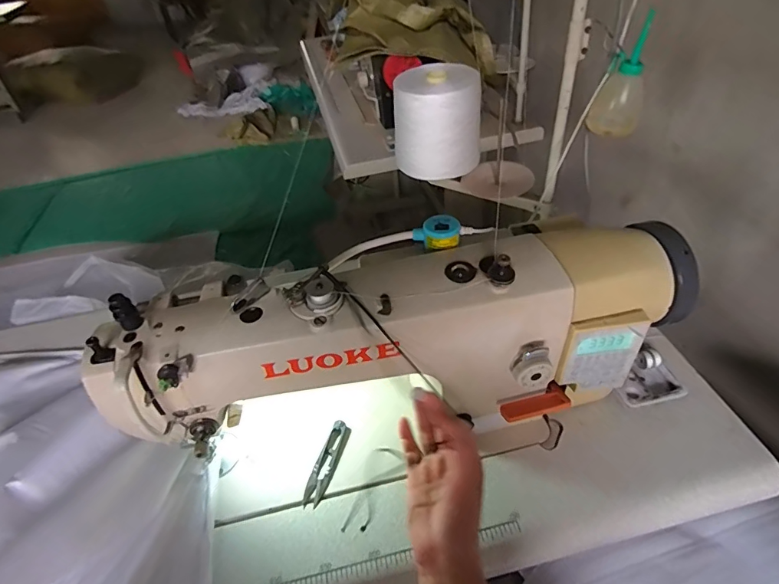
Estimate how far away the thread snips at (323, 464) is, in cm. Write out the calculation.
Edges: (342, 420), (305, 506)
True size ≈ 11.0 cm
Size in pixels = √((342 − 305)² + (506 − 420)²) = 94 px
Focal length ≈ 450 px
Depth = focal length × true size ÷ size in pixels = 450 × 11.0 ÷ 94 = 52.7 cm
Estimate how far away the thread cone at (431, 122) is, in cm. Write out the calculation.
Edges: (437, 63), (437, 180)
True size ≈ 20.9 cm
Size in pixels = 180 − 63 = 117 px
Depth = focal length × true size ÷ size in pixels = 450 × 20.9 ÷ 117 = 80.4 cm
